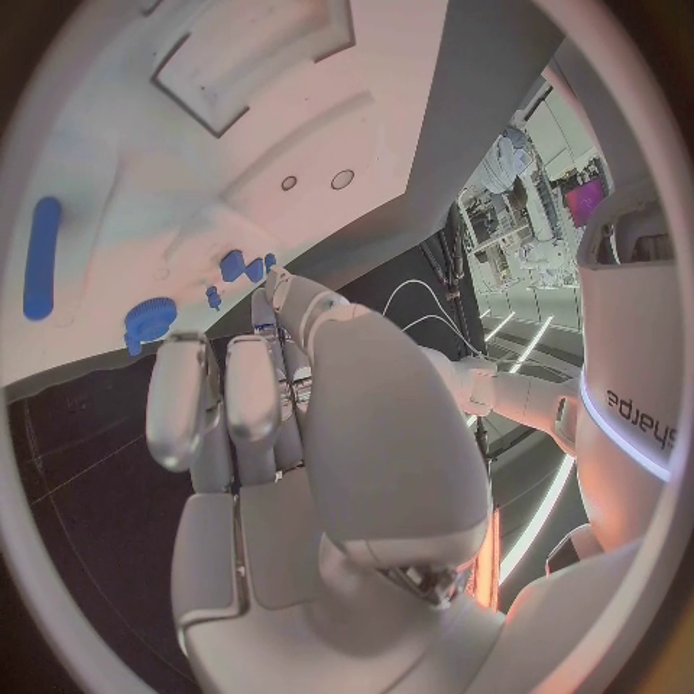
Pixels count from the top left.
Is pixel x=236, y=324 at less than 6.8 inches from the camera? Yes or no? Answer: No.
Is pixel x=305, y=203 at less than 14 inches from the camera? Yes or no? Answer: Yes.
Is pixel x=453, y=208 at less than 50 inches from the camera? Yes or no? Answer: Yes.
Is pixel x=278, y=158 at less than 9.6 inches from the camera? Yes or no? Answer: Yes.
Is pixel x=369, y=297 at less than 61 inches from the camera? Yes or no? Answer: Yes.
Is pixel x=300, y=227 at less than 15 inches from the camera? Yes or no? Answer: Yes.
